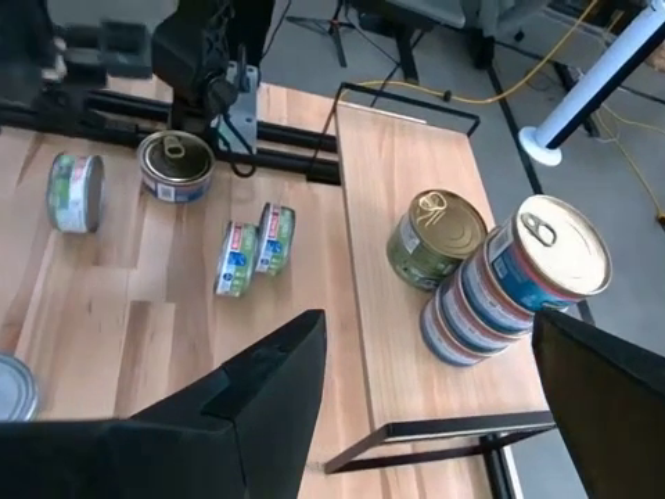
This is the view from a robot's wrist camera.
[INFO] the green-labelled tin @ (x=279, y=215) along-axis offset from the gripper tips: 40.0 centimetres
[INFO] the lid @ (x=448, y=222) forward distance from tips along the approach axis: 33.0 centimetres
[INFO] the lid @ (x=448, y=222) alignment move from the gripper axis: right: 4.2 centimetres and down: 7.6 centimetres
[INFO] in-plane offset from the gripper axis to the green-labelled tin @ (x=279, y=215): left: 14.4 centimetres and down: 8.9 centimetres
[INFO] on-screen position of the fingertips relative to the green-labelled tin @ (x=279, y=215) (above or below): below
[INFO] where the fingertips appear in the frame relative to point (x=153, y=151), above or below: below
